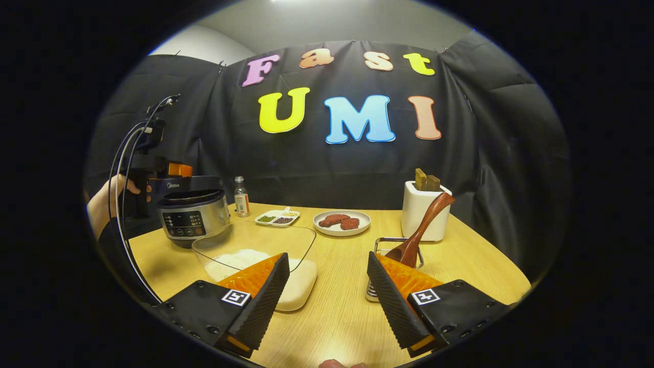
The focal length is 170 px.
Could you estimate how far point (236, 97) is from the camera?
0.797 metres

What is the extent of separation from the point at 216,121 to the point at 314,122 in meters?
0.650

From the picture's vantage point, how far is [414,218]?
0.386 metres

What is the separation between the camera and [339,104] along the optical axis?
758 millimetres

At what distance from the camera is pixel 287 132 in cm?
80.1

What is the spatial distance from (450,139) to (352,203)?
2.302 ft

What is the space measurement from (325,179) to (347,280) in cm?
59.3

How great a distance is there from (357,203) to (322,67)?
3.084 ft

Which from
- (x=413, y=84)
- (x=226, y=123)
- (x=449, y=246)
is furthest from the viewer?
(x=226, y=123)

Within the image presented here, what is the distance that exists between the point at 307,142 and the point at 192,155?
72.2 centimetres

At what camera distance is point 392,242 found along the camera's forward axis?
0.408 metres

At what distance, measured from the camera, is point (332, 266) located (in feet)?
1.072

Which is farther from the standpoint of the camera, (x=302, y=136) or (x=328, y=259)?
(x=302, y=136)

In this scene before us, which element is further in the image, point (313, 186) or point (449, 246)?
point (313, 186)

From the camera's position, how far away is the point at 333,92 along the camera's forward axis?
75.4cm

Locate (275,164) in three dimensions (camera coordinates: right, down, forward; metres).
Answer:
(-0.288, -0.139, 0.831)

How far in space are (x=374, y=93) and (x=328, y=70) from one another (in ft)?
1.088

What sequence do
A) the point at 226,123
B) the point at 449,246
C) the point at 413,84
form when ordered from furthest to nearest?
1. the point at 226,123
2. the point at 413,84
3. the point at 449,246

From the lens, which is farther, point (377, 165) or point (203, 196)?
point (377, 165)

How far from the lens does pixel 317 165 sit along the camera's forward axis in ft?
2.643

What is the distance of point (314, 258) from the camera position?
1.173 ft

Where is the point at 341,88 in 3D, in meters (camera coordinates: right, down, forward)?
(0.069, -0.621, 0.749)

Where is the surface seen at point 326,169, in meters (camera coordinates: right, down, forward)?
(-0.014, -0.100, 0.803)
